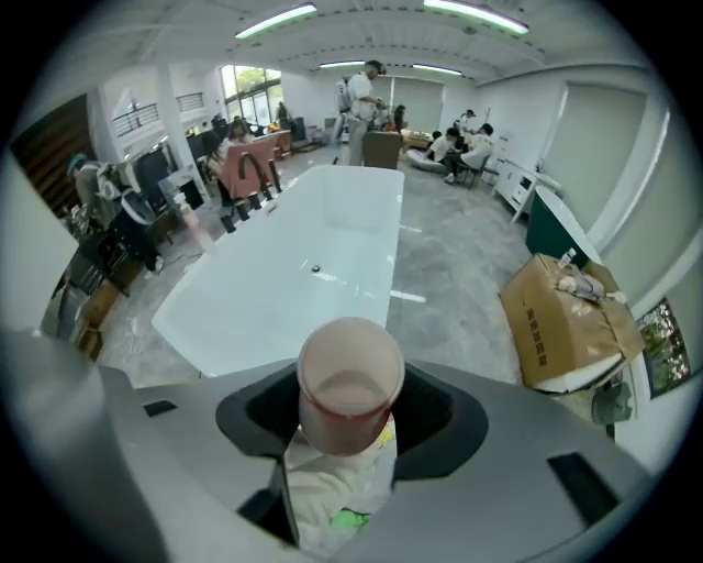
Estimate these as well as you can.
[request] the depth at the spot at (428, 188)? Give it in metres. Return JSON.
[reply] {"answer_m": 2.279}
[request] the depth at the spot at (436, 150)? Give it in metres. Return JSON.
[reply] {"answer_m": 2.533}
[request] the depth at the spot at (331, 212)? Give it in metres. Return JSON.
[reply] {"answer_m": 1.358}
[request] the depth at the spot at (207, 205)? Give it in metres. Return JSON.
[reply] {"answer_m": 2.214}
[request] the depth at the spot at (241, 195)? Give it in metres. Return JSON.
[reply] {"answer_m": 1.569}
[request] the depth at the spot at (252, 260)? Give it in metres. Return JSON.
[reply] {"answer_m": 0.745}
